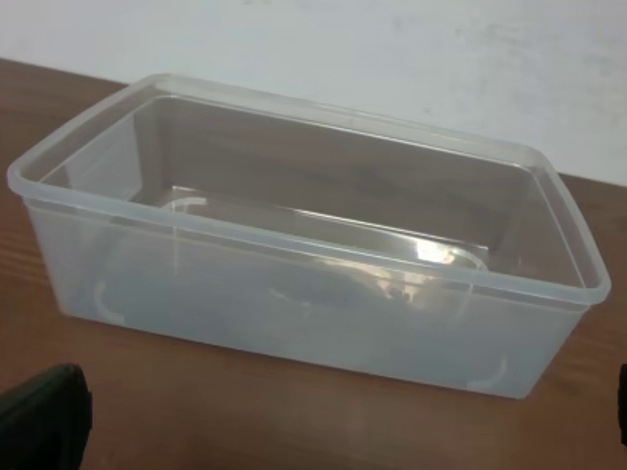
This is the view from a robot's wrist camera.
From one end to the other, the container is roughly 12.1 inches.
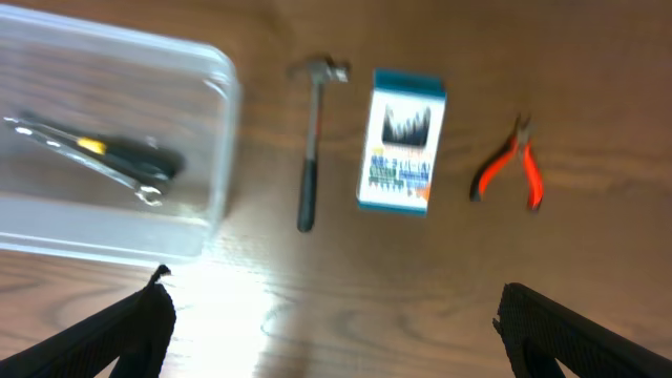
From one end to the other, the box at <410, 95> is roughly 5.8 inches.
